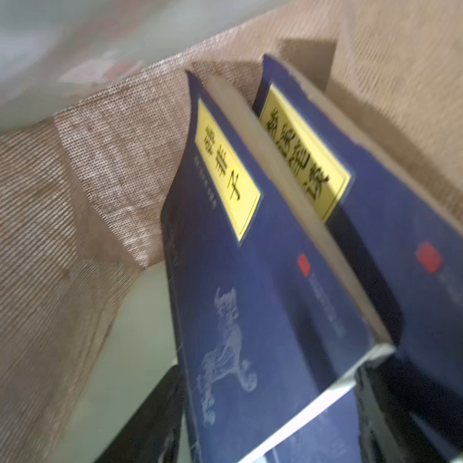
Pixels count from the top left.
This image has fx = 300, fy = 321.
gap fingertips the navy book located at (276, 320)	2.5 centimetres
